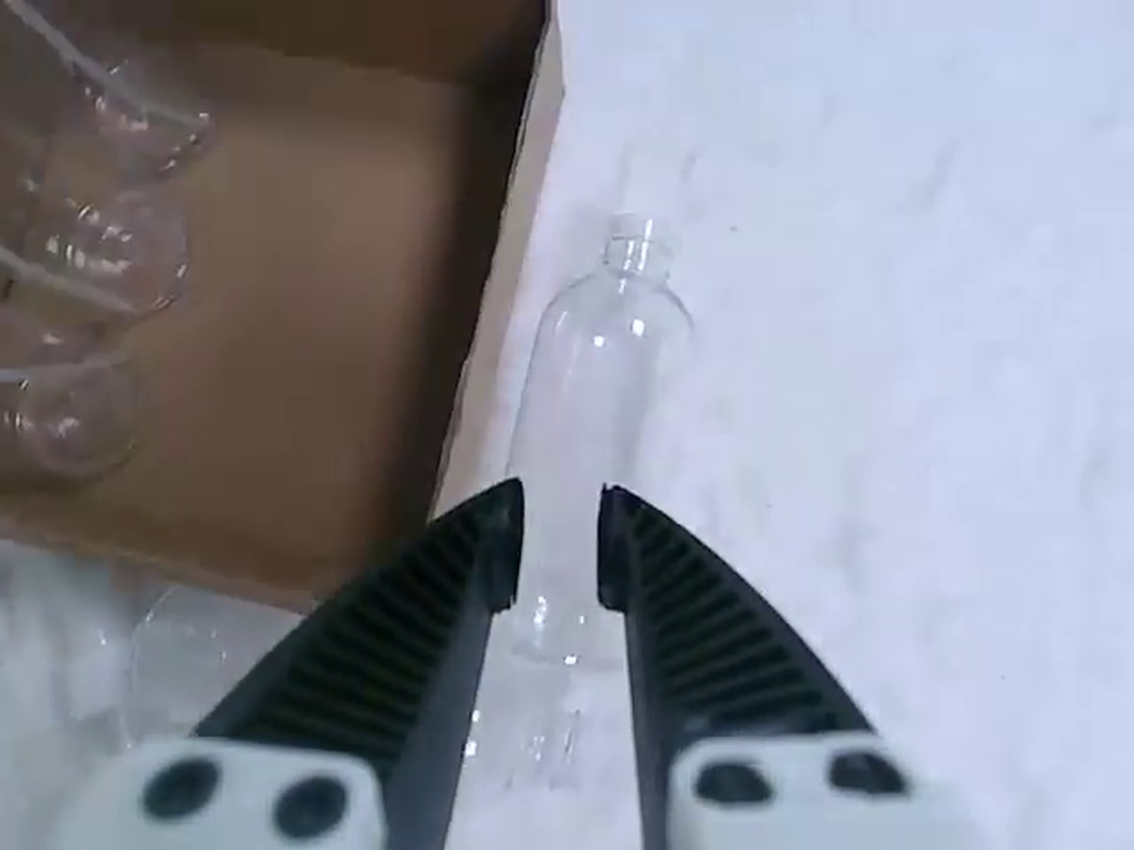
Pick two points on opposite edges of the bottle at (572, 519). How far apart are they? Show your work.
Real span: about 16.3 cm
Opposite edges: (516, 785), (638, 217)
Apparent span = sqrt((638 - 516)^2 + (785 - 217)^2) = 581 px
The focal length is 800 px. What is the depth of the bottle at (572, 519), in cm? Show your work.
Distance = focal length * real span / apparent span = 800 * 16.3 / 581 = 22.4 cm
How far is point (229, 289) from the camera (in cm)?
24.0
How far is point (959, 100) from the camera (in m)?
0.241
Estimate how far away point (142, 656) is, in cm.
22.4
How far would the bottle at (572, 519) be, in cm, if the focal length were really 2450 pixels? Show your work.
Distance = focal length * real span / apparent span = 2450 * 16.3 / 581 = 68.7 cm
